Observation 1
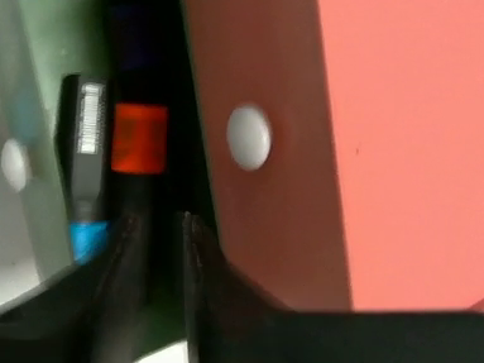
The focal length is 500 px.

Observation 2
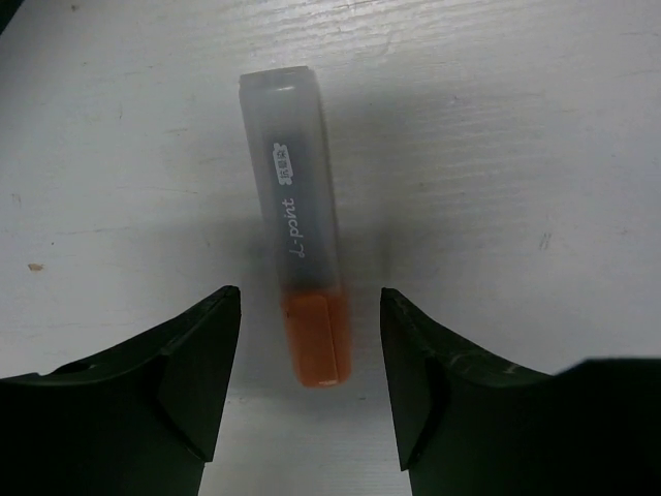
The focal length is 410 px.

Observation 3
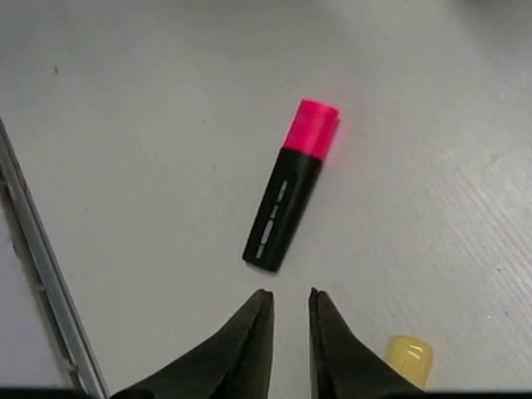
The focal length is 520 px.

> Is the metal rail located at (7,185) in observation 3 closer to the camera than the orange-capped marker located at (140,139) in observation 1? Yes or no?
No.
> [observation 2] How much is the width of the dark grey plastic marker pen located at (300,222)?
0.024 m.
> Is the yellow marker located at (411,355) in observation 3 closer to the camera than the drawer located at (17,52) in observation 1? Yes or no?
No.
